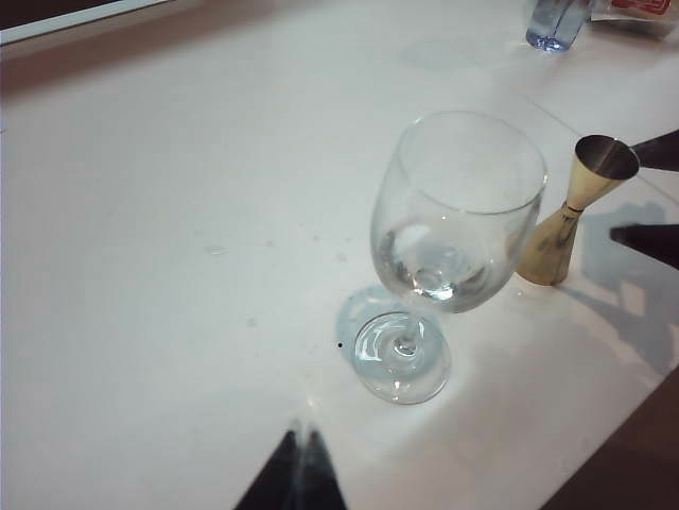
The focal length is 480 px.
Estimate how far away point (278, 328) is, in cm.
37.4
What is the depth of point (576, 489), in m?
0.32
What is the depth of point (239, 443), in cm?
32.2
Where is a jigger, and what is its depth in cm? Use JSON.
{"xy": [605, 162], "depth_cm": 33.9}
